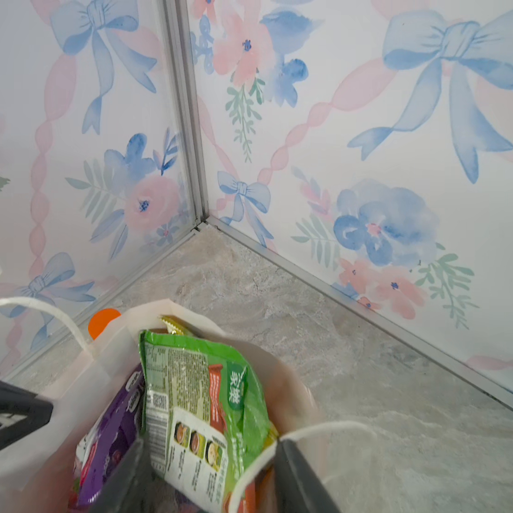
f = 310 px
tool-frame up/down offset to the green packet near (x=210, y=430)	Down by 11.1 centimetres.
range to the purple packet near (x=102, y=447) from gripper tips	19.5 centimetres.
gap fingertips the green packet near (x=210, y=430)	14.8 centimetres.
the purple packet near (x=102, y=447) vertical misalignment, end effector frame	Down by 13.9 centimetres.
